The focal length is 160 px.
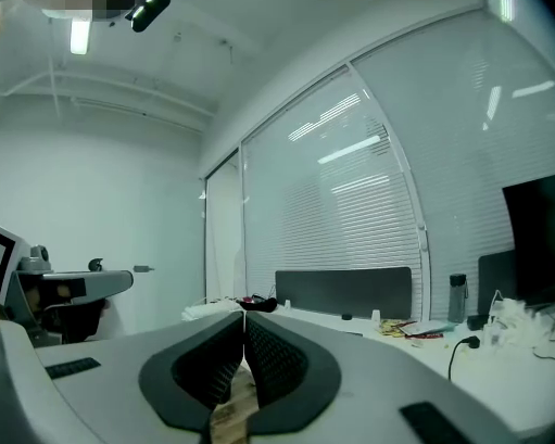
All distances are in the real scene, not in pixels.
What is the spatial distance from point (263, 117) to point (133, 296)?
2394 millimetres

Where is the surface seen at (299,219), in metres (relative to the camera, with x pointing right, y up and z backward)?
(0.147, 0.015, -1.116)

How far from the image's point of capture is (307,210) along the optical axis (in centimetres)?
108.3

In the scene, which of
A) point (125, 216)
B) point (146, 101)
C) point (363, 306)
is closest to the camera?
point (363, 306)

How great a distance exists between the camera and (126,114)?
1.51m

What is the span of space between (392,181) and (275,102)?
49.85 inches

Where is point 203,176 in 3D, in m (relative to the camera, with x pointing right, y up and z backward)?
(-1.072, 0.692, -2.218)

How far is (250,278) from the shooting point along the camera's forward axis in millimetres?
1338

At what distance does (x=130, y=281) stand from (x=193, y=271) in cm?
204.9

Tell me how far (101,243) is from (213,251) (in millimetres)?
1343

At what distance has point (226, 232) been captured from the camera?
178.2cm

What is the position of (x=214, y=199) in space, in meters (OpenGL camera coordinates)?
(-0.835, 0.315, -2.072)

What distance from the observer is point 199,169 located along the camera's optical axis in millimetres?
2231

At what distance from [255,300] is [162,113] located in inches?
111.72

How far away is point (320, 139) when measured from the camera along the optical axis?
3.567 ft

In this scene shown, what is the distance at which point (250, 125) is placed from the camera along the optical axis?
5.263ft

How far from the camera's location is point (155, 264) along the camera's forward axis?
5.104 feet

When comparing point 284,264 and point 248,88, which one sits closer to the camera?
point 284,264

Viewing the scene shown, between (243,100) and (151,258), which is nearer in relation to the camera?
(151,258)

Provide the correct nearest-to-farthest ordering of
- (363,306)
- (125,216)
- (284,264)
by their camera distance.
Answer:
(363,306)
(284,264)
(125,216)

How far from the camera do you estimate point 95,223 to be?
3.697 feet

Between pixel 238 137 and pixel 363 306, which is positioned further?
pixel 238 137

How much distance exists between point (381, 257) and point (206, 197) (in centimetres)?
219.6
